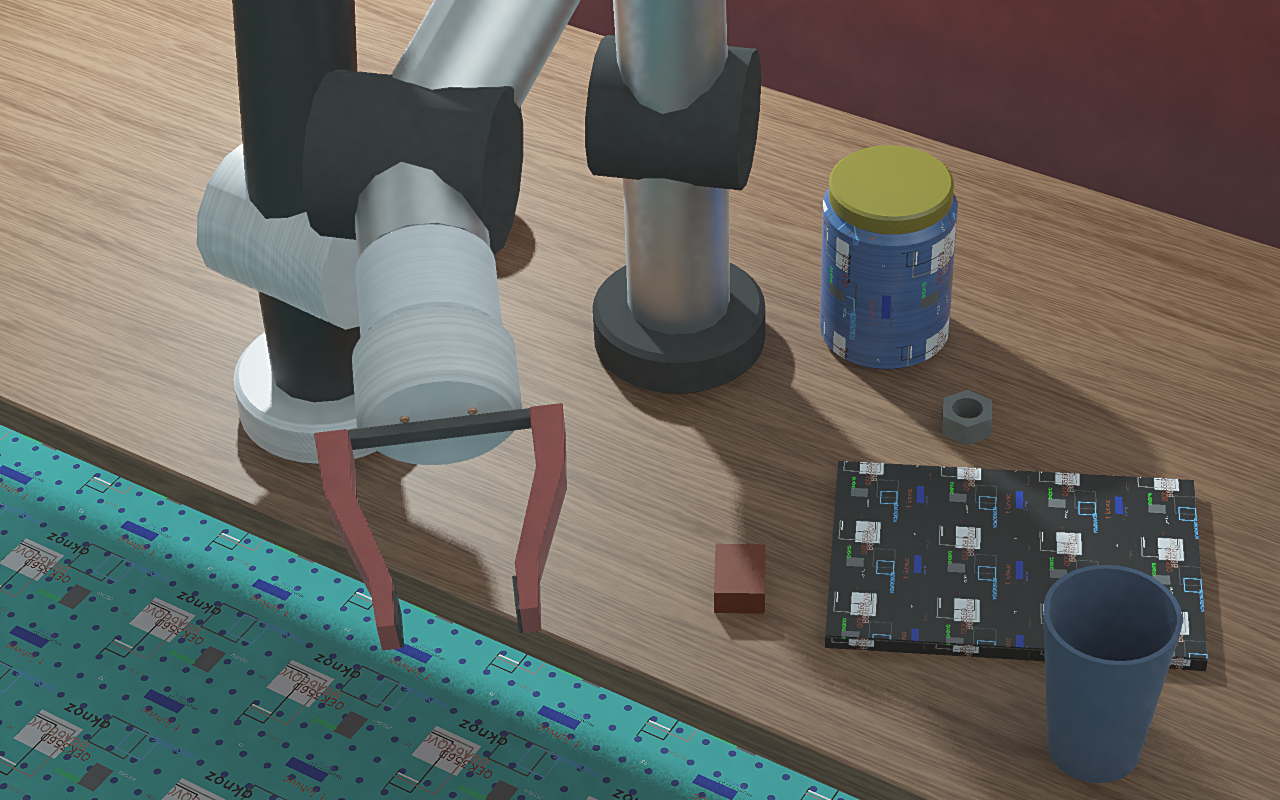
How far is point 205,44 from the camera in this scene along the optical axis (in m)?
2.050

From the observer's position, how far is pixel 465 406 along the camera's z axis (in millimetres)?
1262

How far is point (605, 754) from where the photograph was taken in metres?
2.654

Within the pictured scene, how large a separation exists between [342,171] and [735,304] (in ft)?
1.514

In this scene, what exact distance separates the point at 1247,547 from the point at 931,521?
19.9 cm

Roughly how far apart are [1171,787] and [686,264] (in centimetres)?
46.9

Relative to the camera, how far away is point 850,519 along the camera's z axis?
1.607 metres

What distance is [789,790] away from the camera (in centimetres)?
261.1

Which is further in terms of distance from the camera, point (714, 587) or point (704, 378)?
point (704, 378)

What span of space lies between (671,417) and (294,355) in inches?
10.04

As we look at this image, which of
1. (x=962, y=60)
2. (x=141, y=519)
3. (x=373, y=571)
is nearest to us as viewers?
(x=373, y=571)

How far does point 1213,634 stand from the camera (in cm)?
153.9

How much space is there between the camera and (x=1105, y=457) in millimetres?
1658

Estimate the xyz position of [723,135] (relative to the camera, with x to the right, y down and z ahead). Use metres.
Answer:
(0.052, -0.165, 1.581)

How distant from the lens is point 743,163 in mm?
1618

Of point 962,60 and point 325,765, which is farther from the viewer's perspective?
point 325,765

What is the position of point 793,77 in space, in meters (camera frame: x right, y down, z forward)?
(0.127, -0.267, 2.092)
